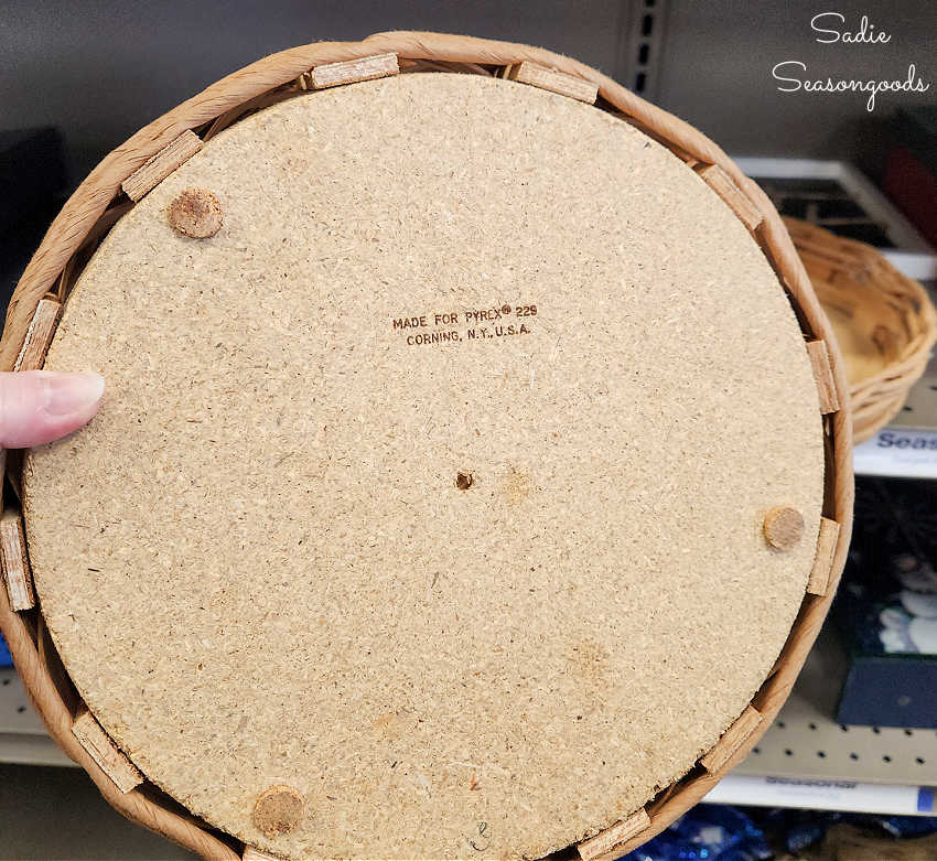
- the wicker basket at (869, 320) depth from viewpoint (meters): 0.906
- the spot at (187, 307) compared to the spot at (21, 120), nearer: spot at (187, 307)
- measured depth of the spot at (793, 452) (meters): 0.696
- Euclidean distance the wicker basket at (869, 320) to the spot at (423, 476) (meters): 0.426
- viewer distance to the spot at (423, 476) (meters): 0.672
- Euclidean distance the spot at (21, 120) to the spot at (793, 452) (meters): 0.620
